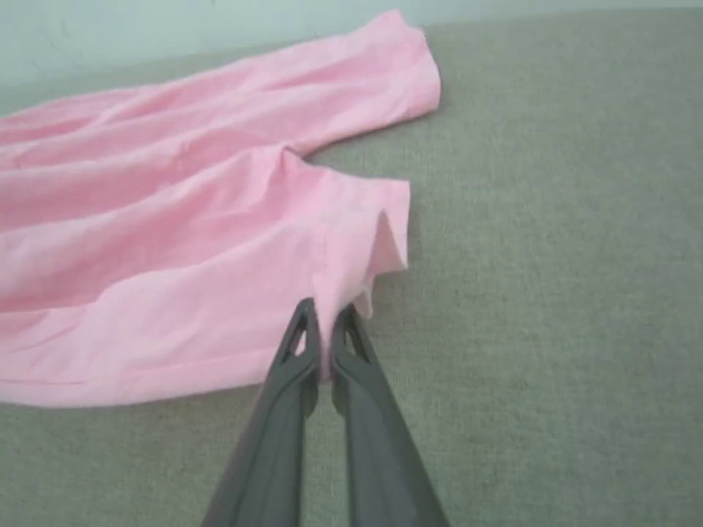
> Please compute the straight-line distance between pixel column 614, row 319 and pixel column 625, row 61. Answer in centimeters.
About 20.9cm.
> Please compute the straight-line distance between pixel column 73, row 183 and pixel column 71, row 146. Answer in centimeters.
About 4.1cm.
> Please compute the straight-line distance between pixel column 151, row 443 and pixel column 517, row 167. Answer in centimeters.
About 24.9cm.
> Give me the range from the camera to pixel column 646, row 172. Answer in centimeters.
About 21.6cm.
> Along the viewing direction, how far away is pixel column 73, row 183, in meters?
About 0.239m.
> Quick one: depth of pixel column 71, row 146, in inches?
About 10.2in.
